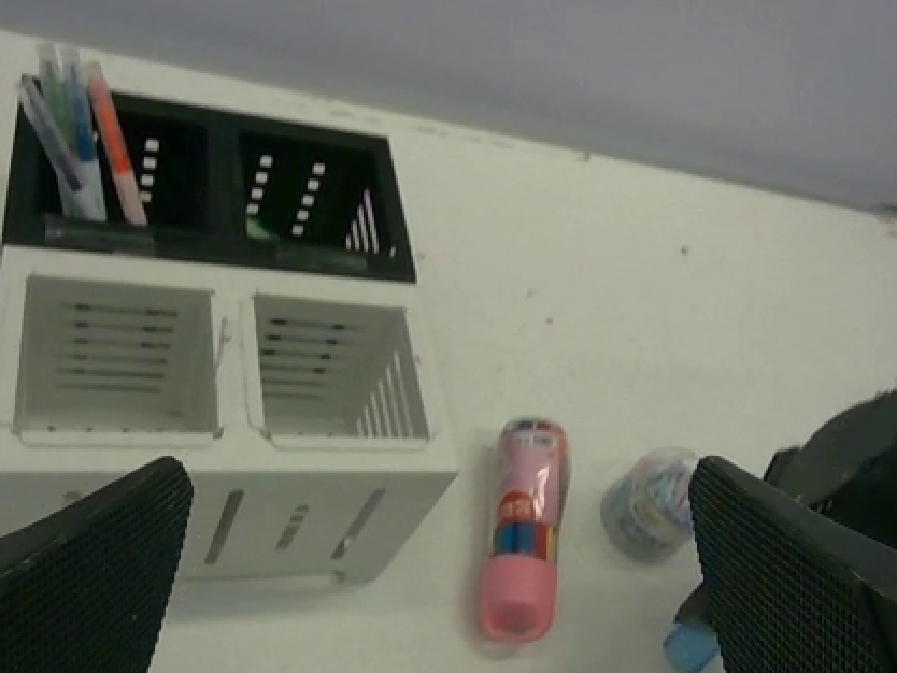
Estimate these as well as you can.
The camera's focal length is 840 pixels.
the white slatted box located at column 287, row 385 side relative to gripper (left/right)	Left
the white slatted box located at column 287, row 385 depth along approach from the jaw tips	21.1 cm
